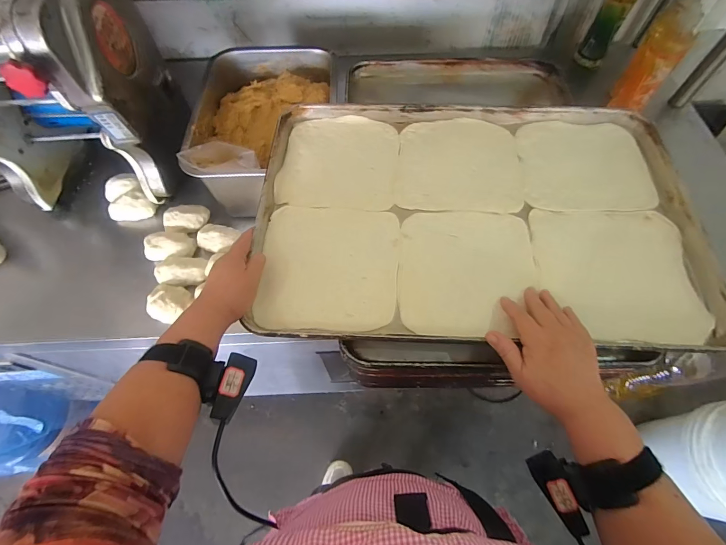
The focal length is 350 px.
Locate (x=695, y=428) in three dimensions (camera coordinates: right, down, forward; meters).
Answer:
(0.910, 0.425, 0.947)

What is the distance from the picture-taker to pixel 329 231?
51.0cm

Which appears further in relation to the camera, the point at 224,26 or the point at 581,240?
the point at 224,26

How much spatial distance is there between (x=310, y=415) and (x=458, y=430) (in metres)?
0.54

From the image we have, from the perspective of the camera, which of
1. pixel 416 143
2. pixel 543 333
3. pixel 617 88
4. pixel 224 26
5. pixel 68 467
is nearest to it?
pixel 68 467

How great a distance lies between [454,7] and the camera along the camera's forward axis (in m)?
0.92

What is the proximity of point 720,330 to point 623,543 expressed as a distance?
0.29 metres

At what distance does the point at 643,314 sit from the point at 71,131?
107.7 cm

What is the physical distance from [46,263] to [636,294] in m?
1.04

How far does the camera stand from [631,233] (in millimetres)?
483

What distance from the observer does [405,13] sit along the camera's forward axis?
0.93 metres

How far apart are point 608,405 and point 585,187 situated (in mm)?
331

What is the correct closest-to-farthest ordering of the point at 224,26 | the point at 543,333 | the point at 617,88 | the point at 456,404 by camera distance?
the point at 543,333 → the point at 617,88 → the point at 224,26 → the point at 456,404

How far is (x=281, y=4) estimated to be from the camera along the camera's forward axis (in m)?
0.90

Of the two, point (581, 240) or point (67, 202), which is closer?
point (581, 240)

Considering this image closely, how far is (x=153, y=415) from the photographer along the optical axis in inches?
11.54

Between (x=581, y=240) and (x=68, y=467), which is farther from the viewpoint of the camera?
(x=581, y=240)

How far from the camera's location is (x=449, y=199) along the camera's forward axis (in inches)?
20.61

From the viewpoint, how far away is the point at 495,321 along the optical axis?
1.431 feet

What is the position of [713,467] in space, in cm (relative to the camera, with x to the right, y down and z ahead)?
(89.7, 49.9, 88.5)

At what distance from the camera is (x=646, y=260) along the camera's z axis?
1.525 feet

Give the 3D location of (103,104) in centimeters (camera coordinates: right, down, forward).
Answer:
(-37.9, -24.6, 52.7)

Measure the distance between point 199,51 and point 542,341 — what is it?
1.13m
